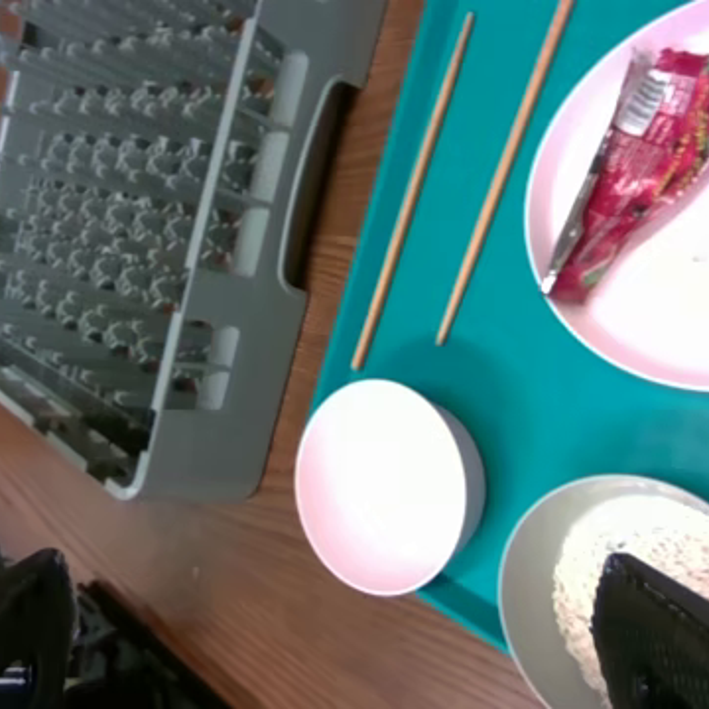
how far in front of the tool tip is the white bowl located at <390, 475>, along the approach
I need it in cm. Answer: Approx. 24.8 centimeters
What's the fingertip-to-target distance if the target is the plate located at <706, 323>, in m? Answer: Approx. 0.272 meters
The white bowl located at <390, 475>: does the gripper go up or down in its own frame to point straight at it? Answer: Down
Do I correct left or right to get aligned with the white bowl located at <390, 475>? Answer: Right
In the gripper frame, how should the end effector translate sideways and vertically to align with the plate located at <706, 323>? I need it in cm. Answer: 17.4 centimeters right, then 4.0 centimeters down
